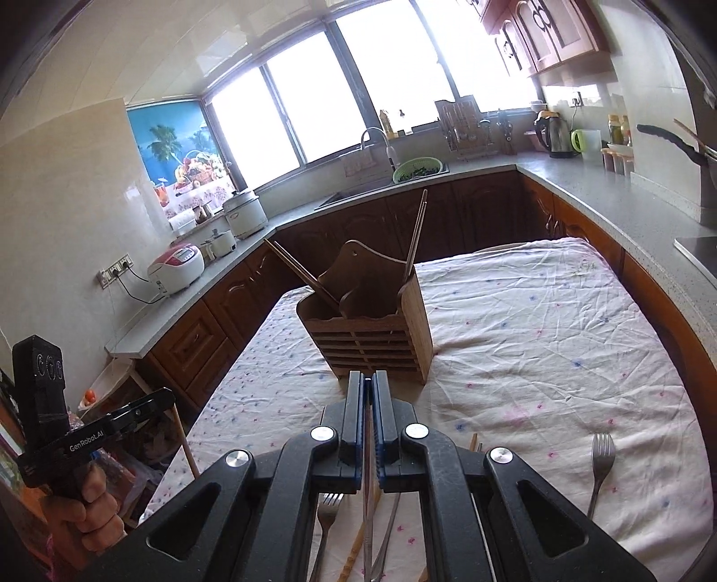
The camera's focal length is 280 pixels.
The z-distance from the camera to the point at (196, 302) is 1049 mm.
The z-distance from the camera to the point at (524, 258) is 489 mm.
Measured point to point, the point at (357, 294) and the point at (157, 136) are 2261 mm apart.
The z-distance from the camera to the point at (157, 136) is 1343 mm.
From the lens, the point at (357, 294) is about 336 mm away.
Between the point at (436, 453) and the point at (571, 153), the more distant from the lens is the point at (571, 153).
The scene depth at the point at (334, 524) is 222 mm.
